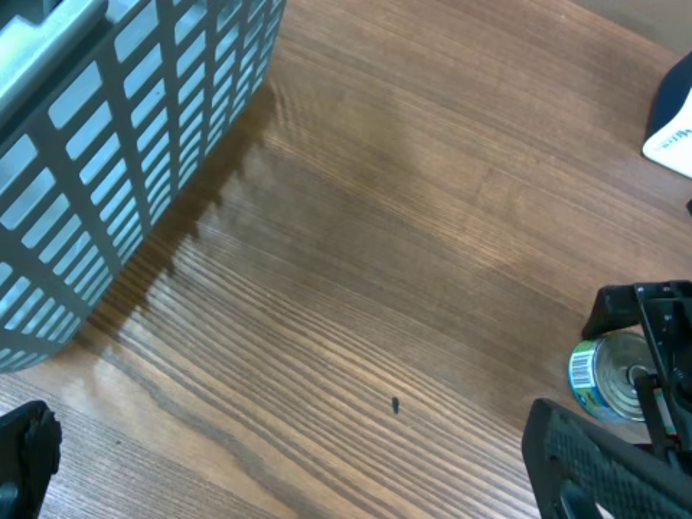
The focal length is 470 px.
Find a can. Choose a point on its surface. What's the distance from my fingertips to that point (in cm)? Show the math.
Where the fingertips would meet: pixel (287, 426), depth ≈ 9.5 cm
Can: pixel (610, 359), depth ≈ 36.8 cm
Ahead = object depth − fingertip depth = 36.8 − 9.5 = 27.3 cm
Right of the fingertips ≈ 25.4 cm
Down from the fingertips ≈ 4.5 cm
Distance = √(ahead² + right² + down²) = √(27.3² + 25.4² + 4.5²) = 37.6 cm
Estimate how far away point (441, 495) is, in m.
0.362
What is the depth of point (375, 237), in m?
0.426
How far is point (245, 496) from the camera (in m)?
0.344
